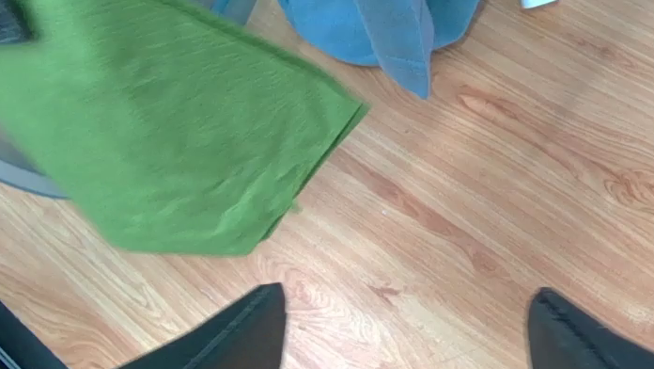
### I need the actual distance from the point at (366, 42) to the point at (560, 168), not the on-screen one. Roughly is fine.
7 inches.

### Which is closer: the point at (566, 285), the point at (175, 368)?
The point at (175, 368).

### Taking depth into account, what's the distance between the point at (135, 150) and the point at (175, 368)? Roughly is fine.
4 inches.

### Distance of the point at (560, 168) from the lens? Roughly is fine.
17 inches.

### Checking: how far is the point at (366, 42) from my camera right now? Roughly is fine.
19 inches.

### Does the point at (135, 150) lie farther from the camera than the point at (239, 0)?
No.

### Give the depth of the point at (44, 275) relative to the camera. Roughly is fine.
21 inches.

